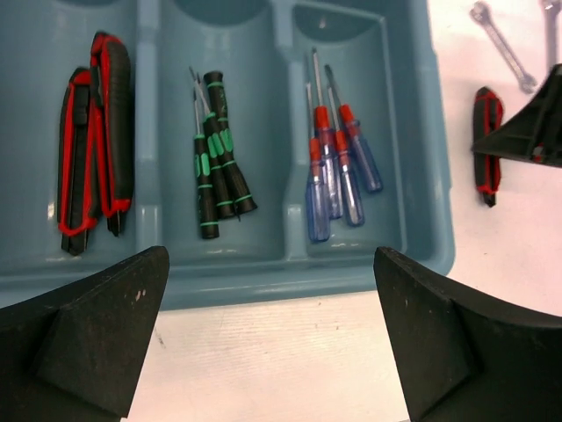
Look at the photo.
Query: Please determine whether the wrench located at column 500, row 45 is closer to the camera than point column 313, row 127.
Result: no
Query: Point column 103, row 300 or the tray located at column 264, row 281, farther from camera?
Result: The tray located at column 264, row 281, it's more distant.
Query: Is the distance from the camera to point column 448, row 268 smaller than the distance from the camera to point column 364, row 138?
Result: yes
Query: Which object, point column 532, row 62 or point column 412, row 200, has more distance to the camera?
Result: It would be point column 532, row 62.
